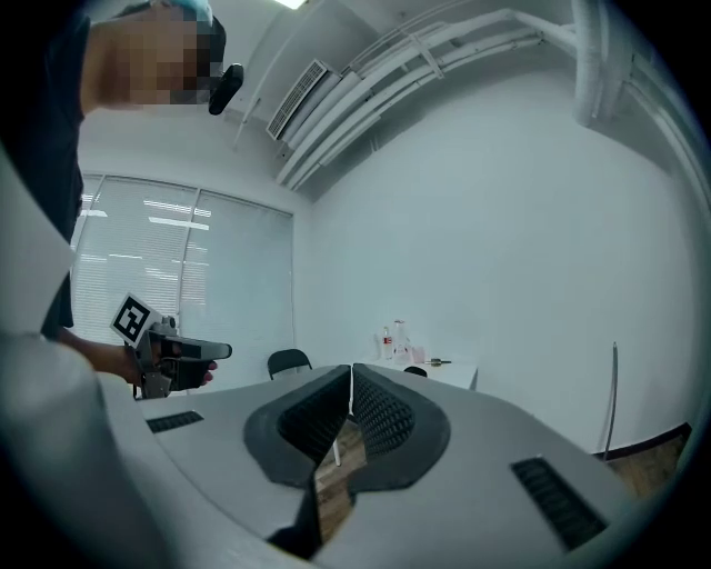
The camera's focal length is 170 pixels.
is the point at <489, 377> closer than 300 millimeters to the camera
No.
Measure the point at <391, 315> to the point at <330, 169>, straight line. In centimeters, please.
208.5 centimeters.
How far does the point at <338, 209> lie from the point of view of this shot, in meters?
1.829 meters.
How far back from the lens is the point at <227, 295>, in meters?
1.366 meters.
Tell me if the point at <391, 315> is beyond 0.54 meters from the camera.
Yes.
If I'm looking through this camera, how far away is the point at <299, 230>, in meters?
2.044 meters.
